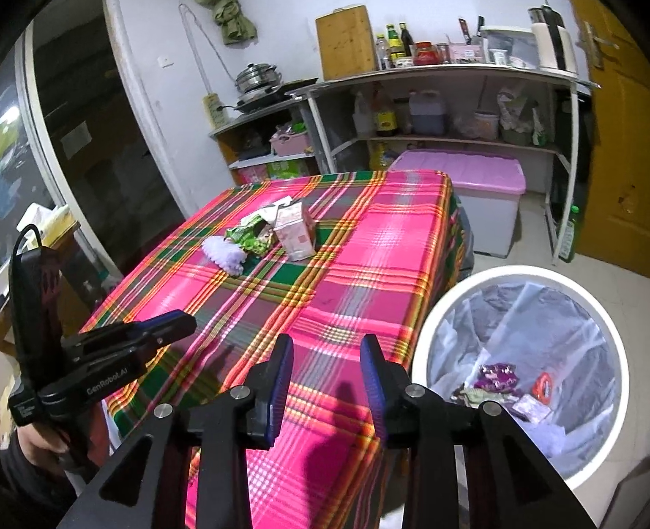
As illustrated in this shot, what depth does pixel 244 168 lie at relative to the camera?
1468 millimetres

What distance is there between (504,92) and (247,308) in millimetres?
1075

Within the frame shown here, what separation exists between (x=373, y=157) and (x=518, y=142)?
0.785 m

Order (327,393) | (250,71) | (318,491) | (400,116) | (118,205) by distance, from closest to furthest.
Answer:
(318,491) < (327,393) < (400,116) < (250,71) < (118,205)

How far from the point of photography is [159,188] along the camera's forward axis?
8.804 feet

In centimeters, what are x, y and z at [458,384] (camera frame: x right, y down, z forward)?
(17.7, 15.6, 28.4)

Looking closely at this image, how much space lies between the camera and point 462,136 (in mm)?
927

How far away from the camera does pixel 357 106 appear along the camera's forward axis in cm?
109.3

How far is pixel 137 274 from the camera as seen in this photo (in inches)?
18.21

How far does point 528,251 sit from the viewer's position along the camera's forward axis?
2.775ft

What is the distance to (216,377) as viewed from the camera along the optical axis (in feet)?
0.696

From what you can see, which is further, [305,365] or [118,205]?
[118,205]

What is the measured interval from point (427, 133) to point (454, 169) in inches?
12.35

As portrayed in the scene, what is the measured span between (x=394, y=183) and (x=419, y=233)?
16.3cm

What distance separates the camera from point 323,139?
1.046 m

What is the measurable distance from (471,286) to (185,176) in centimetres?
152.6

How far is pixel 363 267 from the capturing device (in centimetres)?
27.5

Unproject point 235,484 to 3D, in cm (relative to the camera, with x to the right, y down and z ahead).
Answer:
(-2.1, 5.0, 4.1)

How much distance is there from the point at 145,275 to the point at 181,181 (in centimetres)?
109.1

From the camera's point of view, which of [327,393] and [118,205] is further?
[118,205]

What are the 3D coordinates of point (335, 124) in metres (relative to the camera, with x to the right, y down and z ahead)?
(0.048, -0.660, 1.102)

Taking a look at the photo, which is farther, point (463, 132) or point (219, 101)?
point (219, 101)

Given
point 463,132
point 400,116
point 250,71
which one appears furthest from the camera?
point 250,71
